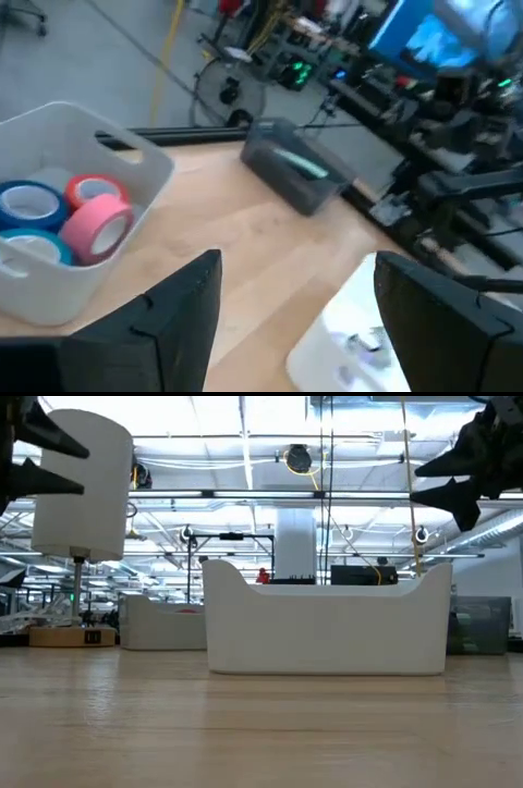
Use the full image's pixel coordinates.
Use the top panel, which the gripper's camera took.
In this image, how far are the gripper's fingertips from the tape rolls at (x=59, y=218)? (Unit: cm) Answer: 28.5
